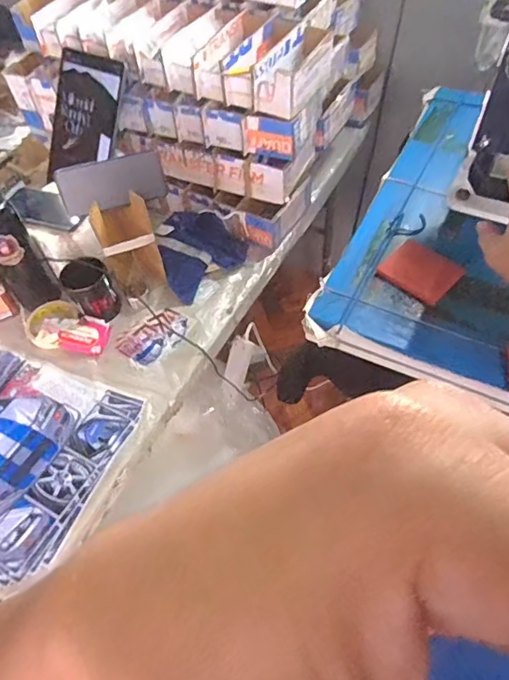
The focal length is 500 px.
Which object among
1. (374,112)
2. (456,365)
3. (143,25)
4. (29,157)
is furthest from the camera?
(374,112)

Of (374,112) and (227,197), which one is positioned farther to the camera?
(374,112)

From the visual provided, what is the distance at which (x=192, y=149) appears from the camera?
0.99 meters

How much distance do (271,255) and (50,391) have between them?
1.639 ft

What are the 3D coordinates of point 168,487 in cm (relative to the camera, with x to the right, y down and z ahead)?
(-18.7, 32.2, 108.3)

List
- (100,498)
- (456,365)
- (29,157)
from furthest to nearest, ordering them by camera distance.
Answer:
(29,157) → (100,498) → (456,365)

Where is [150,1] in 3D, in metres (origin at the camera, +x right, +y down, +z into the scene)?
(-0.217, -0.702, 1.045)

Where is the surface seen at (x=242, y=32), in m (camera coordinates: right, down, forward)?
(-0.024, -0.575, 0.944)

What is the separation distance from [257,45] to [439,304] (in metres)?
0.59

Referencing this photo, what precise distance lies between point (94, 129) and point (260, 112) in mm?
348

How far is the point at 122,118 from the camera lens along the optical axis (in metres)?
1.02

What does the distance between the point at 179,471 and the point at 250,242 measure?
0.52m

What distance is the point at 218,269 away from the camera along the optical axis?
101.2cm

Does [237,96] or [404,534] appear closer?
[404,534]

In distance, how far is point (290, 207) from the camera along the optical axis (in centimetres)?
101.6

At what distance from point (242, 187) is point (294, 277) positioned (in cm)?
118.6

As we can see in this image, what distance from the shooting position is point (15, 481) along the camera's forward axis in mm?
784

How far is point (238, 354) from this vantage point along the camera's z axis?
1.01 meters

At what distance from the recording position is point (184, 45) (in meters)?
0.93

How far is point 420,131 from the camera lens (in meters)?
0.92

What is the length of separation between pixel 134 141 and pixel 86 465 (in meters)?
0.67

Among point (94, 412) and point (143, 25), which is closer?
point (94, 412)

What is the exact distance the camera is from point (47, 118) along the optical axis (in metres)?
1.11
